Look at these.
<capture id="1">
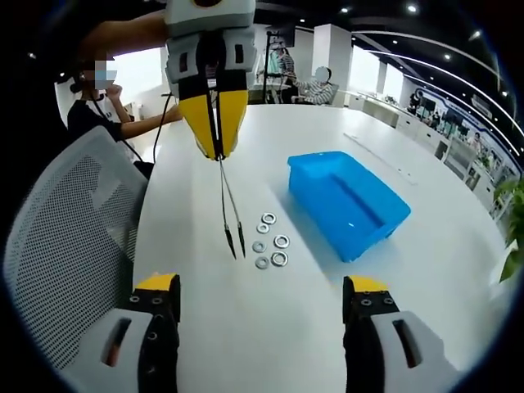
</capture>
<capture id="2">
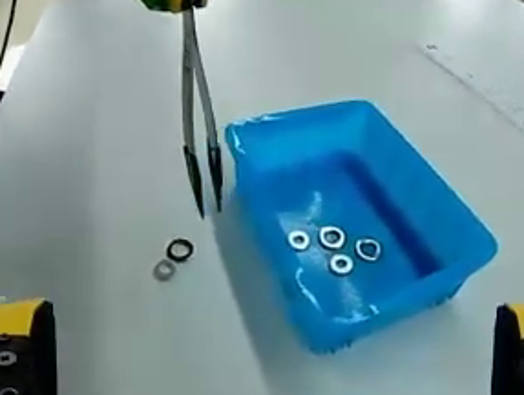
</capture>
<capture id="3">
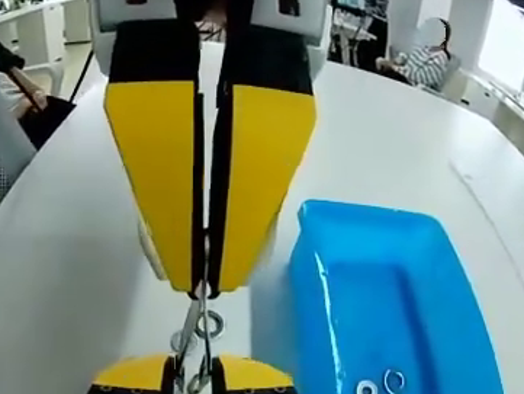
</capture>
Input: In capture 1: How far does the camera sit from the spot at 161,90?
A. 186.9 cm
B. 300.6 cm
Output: B. 300.6 cm
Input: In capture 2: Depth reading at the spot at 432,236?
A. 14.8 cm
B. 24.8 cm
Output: B. 24.8 cm
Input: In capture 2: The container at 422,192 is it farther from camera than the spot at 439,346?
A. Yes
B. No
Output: A. Yes
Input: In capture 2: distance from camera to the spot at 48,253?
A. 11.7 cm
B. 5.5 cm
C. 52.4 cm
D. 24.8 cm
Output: D. 24.8 cm
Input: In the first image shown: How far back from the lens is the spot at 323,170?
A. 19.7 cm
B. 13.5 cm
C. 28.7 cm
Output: C. 28.7 cm
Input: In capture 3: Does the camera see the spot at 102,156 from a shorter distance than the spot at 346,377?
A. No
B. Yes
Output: A. No
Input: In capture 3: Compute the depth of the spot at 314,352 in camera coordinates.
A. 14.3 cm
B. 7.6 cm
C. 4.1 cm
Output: A. 14.3 cm
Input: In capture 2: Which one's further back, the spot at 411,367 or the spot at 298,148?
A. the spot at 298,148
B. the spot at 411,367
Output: A. the spot at 298,148
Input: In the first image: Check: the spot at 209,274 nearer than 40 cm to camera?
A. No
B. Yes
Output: B. Yes
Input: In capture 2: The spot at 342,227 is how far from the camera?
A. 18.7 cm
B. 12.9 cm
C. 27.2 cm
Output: C. 27.2 cm
